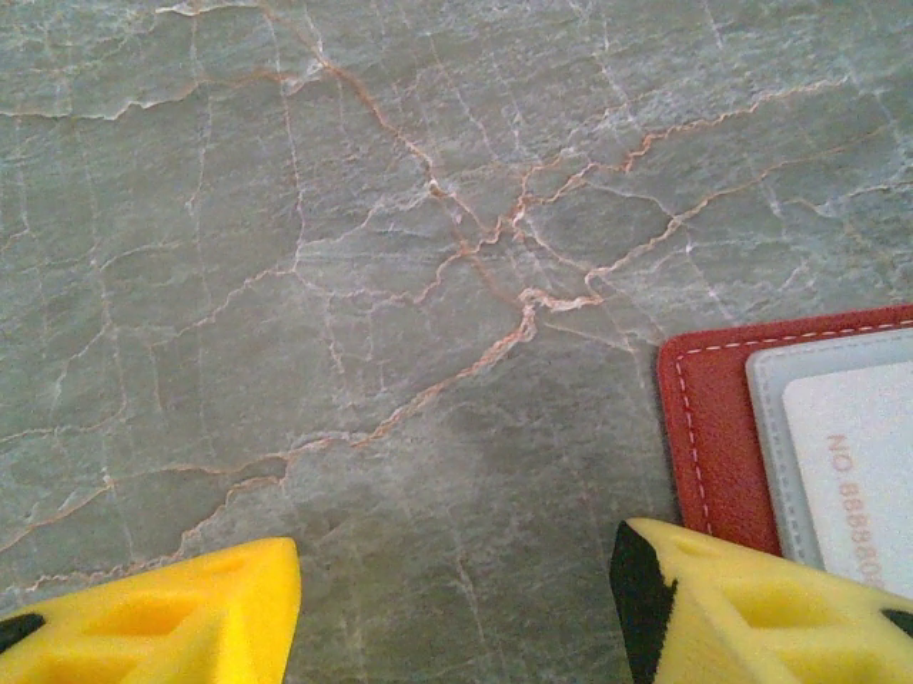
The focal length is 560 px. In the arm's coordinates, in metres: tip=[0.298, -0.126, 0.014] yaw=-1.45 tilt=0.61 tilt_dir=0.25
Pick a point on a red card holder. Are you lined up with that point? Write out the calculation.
Red card holder: pixel (718, 462)
Where the gripper would land if lowered vertically: (459, 544)
Error right in the image: about 0.043 m
Error up in the image: about 0.015 m
Image right, in the arm's axes = (cos(yaw), sin(yaw)) = (cos(-1.45), sin(-1.45)) = (0.121, -0.993)
Image up, in the arm's axes = (-sin(yaw), cos(yaw)) = (0.993, 0.121)
Move = error right * image right + error up * image up = 0.043 * (0.121, -0.993) + 0.015 * (0.993, 0.121) = (0.020, -0.041) m
Goal = tip + move = (0.298, -0.126) + (0.020, -0.041) = (0.318, -0.167) m
Length of the move = sqrt(0.020^2 + (-0.041)^2) = 0.046 m
Lined up (within 0.02 m)? 0.046 >= 0.02, so no
